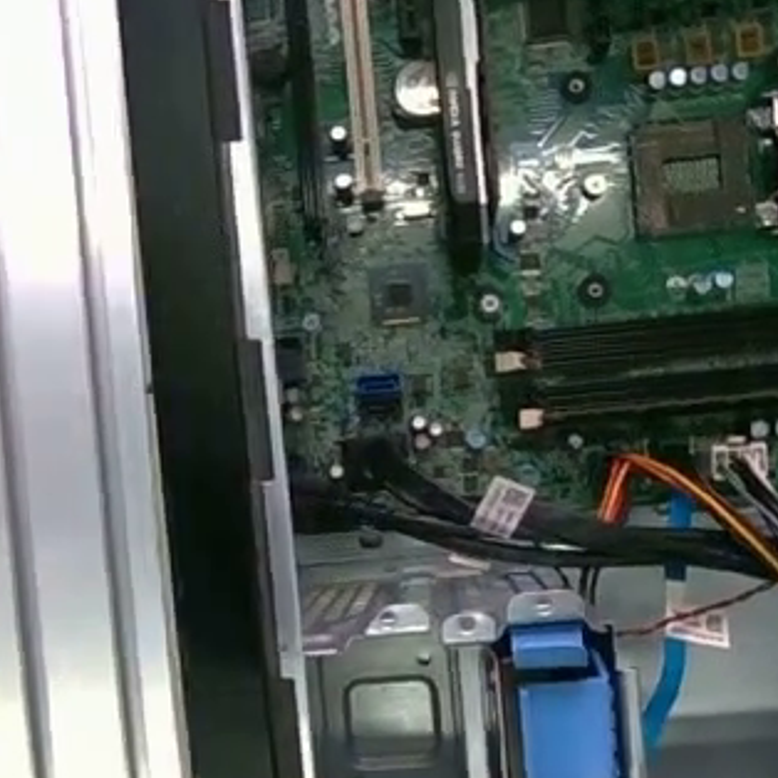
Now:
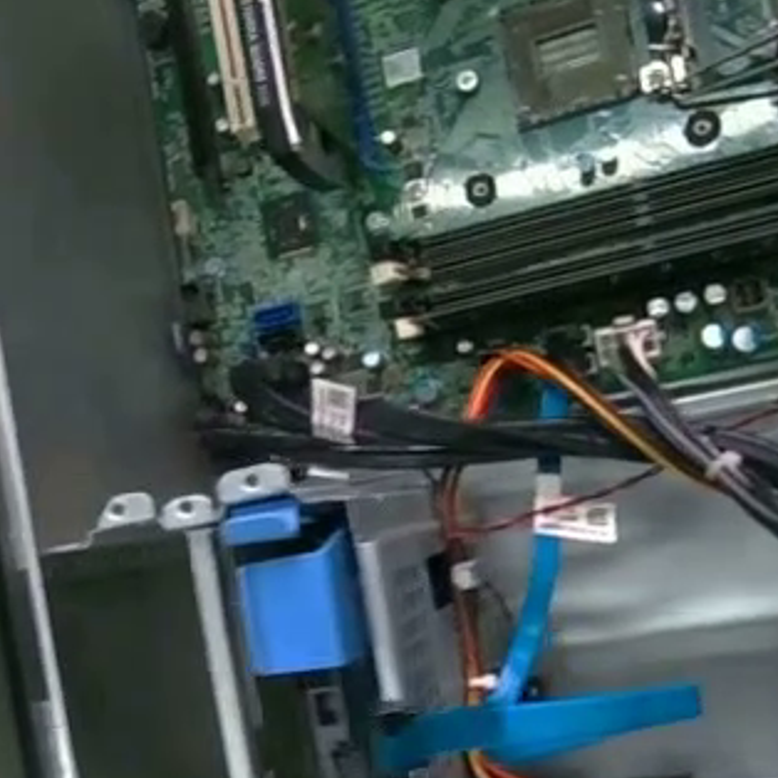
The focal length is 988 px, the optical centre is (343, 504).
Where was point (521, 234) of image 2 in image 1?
[637, 341]
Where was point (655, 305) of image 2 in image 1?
[757, 427]
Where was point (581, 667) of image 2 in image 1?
hidden
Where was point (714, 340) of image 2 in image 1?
out of view
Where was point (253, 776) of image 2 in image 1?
out of view
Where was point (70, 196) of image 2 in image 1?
hidden
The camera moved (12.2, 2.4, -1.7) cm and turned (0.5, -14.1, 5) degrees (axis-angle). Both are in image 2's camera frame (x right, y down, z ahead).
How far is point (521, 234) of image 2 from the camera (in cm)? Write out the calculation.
Same point in image 1: (637, 341)
Lens distortion: small
Corrected for the turn = (637, 341) rotated by (-0.5, 14.1, -5) degrees = (910, 293)
Disparity in x = 910 - 521 = 389 px
Pixels from centre = 910 - 343 = 567 px
Depth = (focal length * move right - pixels from centre * move ahead) / disparity = (988 * 12.2 - 567 * (-1.7)) / 389 = (12053.6 - (-963.9)) / 389 = 13017.5 / 389 = 33.5 cm
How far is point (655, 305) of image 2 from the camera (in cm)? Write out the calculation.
Same point in image 1: (757, 427)
Lens distortion: small
Corrected for the turn = (757, 427) rotated by (-0.5, 14.1, -5) degrees = (1072, 372)
Disparity in x = 1072 - 655 = 417 px
Pixels from centre = 1072 - 343 = 729 px
Depth = (focal length * move right - pixels from centre * move ahead) / disparity = (988 * 12.2 - 729 * (-1.7)) / 417 = (12053.6 - (-1239.3)) / 417 = 13292.9 / 417 = 31.9 cm
